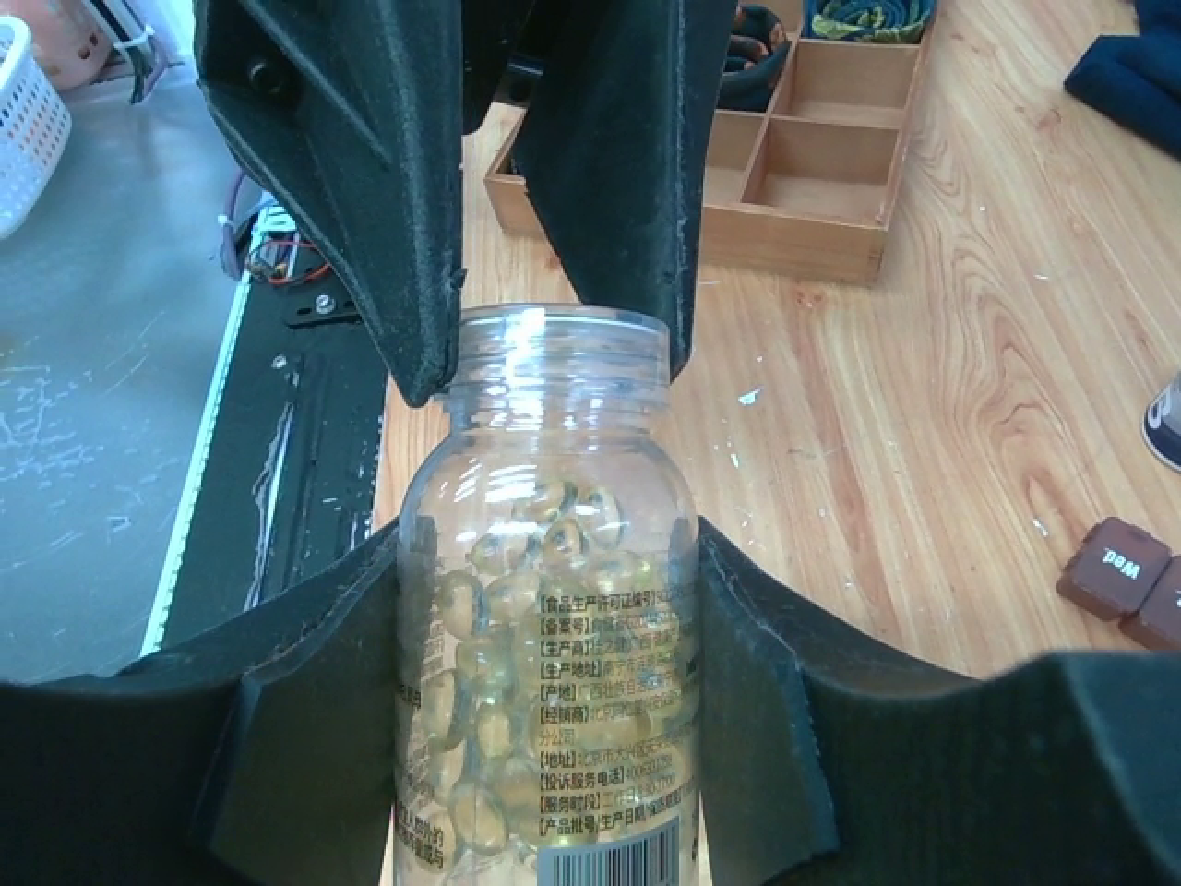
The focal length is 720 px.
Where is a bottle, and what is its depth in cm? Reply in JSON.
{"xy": [547, 632], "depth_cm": 9.6}
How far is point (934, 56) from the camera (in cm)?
54.2
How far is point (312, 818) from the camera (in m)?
0.082
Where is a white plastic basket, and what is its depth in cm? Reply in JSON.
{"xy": [34, 119], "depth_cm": 62.4}
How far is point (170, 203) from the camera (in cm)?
60.3
